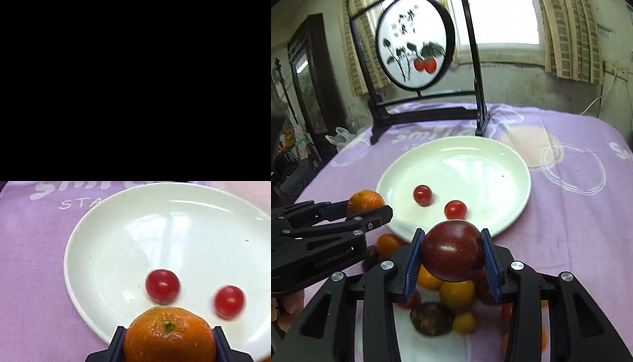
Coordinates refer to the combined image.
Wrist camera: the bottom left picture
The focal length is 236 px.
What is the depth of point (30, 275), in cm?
23.4
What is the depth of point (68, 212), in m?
0.29
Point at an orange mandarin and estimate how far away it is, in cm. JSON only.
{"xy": [169, 349], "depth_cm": 9.3}
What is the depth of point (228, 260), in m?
0.27
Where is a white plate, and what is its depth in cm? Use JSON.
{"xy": [133, 214], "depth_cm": 29.1}
